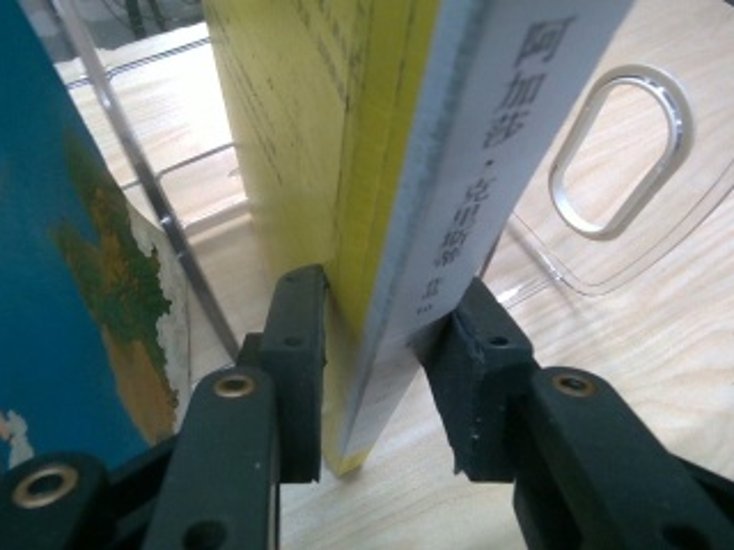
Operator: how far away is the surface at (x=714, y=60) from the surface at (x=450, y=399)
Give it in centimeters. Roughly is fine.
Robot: ~40 centimeters
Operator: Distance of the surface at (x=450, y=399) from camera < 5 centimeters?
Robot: no
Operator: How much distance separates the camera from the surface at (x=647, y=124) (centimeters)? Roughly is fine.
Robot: ~33 centimeters
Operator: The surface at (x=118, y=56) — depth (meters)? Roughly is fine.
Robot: ~0.31 meters
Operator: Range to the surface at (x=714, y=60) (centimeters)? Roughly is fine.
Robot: ~37 centimeters
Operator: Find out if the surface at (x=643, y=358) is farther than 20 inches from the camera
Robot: no
